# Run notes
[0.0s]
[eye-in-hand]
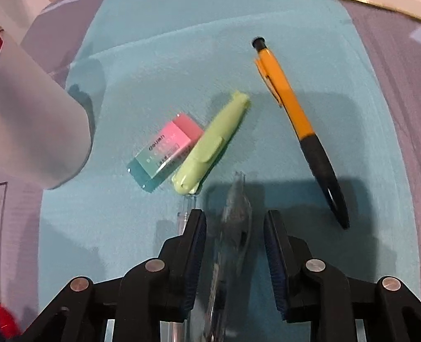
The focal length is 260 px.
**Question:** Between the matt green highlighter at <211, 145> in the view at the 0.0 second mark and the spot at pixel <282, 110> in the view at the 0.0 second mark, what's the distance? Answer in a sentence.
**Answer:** That's roughly 48mm.

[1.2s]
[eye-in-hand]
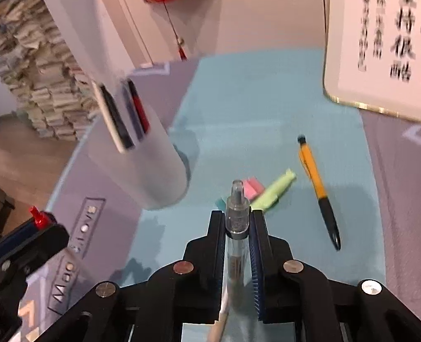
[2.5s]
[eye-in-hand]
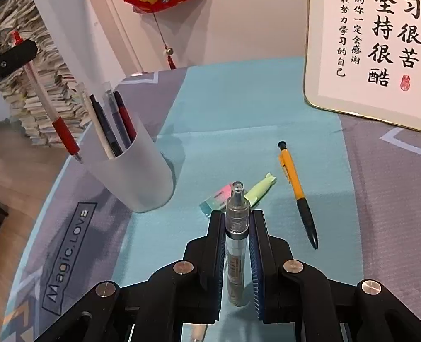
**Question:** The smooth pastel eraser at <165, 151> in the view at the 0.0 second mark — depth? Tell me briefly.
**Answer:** About 142mm.

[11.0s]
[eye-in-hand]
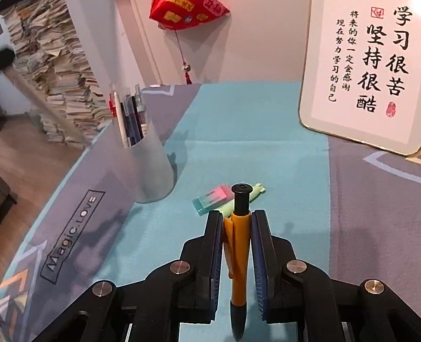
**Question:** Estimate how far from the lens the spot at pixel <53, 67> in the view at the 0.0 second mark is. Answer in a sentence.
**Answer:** It's 220mm away.

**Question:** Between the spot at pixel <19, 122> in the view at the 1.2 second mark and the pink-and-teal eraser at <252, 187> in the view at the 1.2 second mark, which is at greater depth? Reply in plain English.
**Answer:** the spot at pixel <19, 122> in the view at the 1.2 second mark

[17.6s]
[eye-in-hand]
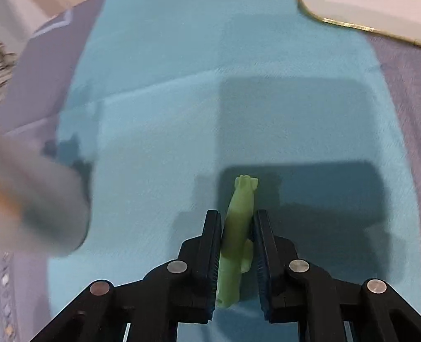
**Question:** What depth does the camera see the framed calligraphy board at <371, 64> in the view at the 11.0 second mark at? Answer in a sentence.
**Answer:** It's about 266mm away.

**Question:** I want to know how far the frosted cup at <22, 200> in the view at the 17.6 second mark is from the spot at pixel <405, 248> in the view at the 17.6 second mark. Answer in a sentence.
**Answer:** I get 204mm.

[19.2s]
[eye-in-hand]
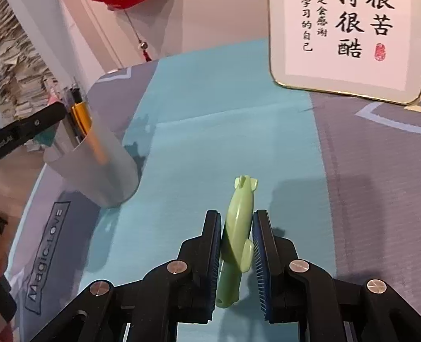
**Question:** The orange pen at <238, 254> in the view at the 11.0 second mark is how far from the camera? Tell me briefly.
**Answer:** Depth: 120mm.

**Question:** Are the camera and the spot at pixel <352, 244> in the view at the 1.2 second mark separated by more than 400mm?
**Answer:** Nope.

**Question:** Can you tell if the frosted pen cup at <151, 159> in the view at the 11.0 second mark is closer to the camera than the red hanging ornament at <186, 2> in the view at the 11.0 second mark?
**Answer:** Yep.

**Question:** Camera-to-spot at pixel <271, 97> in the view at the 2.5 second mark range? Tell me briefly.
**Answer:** Approximately 353mm.

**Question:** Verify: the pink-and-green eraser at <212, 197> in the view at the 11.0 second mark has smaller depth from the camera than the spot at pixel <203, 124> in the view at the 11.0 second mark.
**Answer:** Yep.

